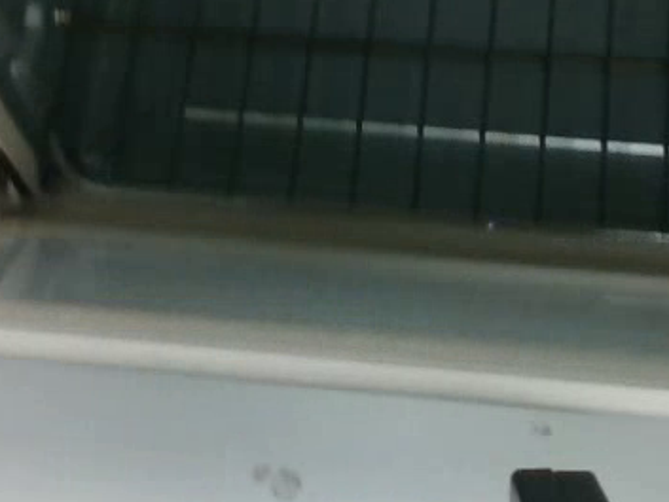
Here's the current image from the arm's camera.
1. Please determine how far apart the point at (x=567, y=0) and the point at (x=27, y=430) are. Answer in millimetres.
From the point at (x=567, y=0) to the point at (x=27, y=430) it is 285 millimetres.
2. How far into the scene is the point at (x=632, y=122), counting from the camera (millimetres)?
The range from the camera to the point at (x=632, y=122) is 470 millimetres.
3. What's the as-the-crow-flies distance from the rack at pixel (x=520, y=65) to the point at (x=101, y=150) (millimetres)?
The estimated distance from the point at (x=101, y=150) to the rack at pixel (x=520, y=65) is 176 millimetres.
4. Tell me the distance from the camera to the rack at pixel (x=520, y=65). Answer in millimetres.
The image puts the rack at pixel (x=520, y=65) at a depth of 481 millimetres.
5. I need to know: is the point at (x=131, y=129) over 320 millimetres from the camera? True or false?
true
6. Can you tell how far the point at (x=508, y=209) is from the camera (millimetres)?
The distance from the camera to the point at (x=508, y=209) is 459 millimetres.
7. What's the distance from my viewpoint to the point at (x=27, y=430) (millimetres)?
Seen from the camera, the point at (x=27, y=430) lies at a depth of 463 millimetres.
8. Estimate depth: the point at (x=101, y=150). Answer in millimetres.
The camera sees the point at (x=101, y=150) at a depth of 475 millimetres.
